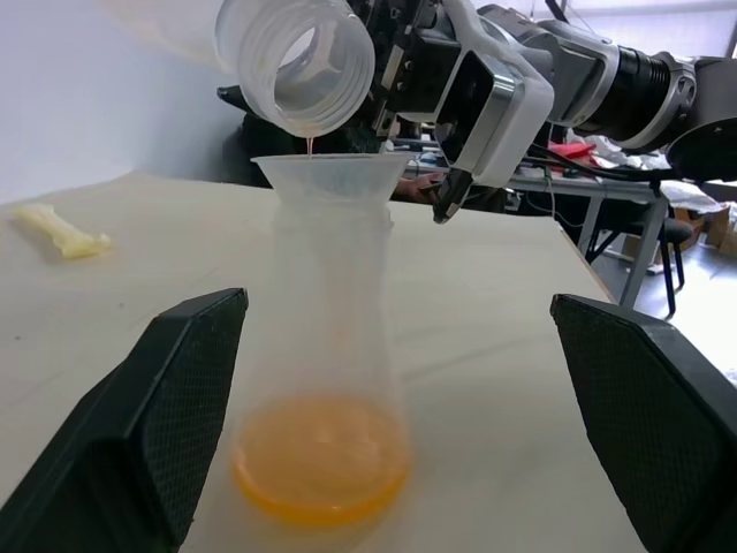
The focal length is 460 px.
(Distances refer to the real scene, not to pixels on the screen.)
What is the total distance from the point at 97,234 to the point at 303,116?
40.0 cm

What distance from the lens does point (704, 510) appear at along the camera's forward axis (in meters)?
0.06

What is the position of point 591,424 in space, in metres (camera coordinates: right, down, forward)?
(0.042, 0.028, 0.086)

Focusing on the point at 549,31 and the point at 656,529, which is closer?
the point at 656,529

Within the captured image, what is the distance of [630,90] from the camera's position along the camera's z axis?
26.1 cm

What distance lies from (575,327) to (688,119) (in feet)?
0.83

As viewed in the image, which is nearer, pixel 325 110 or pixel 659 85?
pixel 325 110

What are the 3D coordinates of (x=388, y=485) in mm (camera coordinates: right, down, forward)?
(8, 84, 185)

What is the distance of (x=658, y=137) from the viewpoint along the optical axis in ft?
0.91

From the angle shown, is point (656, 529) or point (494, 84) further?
point (494, 84)

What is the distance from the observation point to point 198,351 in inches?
2.85

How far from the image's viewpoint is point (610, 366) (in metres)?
0.08

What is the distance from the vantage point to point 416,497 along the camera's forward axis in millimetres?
180

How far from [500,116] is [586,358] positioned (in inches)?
3.86

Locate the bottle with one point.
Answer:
(327, 380)

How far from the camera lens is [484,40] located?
0.17 meters

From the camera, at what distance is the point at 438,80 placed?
174 mm
